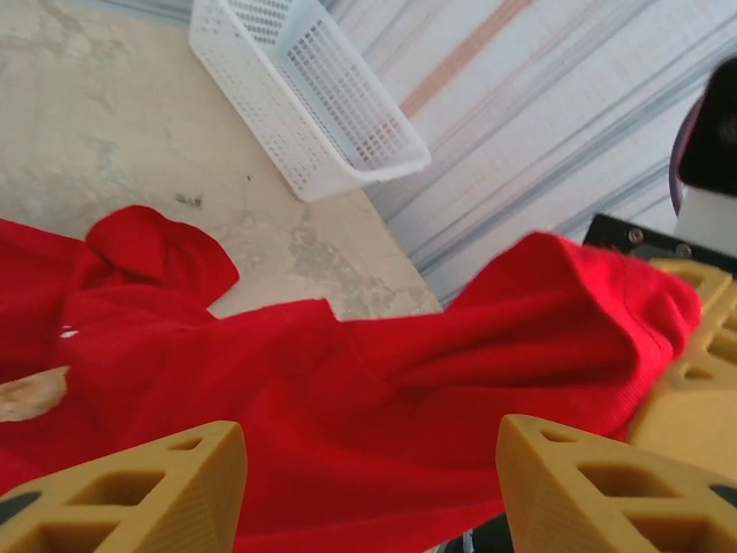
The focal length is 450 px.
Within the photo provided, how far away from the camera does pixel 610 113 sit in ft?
1.926

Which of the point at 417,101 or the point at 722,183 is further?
the point at 417,101

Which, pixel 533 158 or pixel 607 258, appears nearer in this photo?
pixel 607 258

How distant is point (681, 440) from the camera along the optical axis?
0.314ft

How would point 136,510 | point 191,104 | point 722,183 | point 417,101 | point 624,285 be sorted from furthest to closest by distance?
point 417,101, point 191,104, point 722,183, point 624,285, point 136,510

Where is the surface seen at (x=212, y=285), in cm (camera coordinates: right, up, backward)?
(-14.0, -1.1, -41.5)

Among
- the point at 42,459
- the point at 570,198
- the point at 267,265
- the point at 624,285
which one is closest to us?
the point at 624,285

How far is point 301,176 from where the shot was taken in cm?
56.5

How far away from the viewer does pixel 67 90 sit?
1.416 ft

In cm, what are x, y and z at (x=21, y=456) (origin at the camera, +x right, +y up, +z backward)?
(-18.4, -9.8, -23.9)

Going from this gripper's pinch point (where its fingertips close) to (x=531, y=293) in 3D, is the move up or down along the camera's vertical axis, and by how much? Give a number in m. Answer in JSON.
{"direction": "up", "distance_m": 0.029}

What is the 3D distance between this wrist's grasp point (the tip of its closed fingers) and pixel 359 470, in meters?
0.037

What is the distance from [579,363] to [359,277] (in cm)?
49.9

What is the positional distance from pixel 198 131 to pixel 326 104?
28.1 centimetres

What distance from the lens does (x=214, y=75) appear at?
589 millimetres

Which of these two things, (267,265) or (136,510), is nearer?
(136,510)

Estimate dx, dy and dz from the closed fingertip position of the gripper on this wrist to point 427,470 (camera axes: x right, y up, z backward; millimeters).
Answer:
(16, -18, -24)

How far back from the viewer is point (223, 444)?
0.082 metres

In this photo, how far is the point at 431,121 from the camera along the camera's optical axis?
710 millimetres

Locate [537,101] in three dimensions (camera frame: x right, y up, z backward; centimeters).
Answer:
(24.4, 24.1, -62.8)

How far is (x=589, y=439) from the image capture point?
77mm

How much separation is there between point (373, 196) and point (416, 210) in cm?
8.4

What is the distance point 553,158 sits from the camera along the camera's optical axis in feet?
2.085

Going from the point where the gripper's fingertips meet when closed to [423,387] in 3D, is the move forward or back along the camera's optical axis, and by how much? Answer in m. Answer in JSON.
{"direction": "forward", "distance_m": 0.028}

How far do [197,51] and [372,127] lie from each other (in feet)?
0.914

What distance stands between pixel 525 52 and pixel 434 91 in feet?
0.461

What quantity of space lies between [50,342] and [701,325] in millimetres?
356
